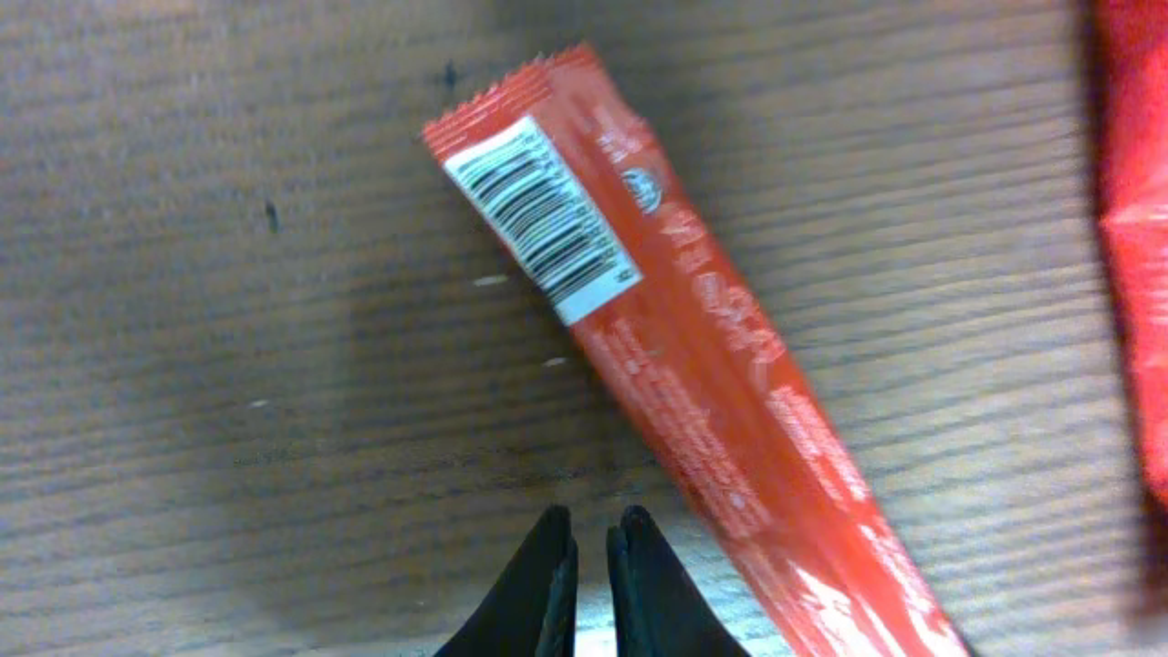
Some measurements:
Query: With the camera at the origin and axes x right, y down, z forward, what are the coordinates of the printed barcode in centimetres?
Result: (-1.1, -2.2, 9.0)
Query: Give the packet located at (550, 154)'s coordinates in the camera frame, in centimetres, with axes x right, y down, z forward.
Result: (-0.6, -2.6, 8.9)
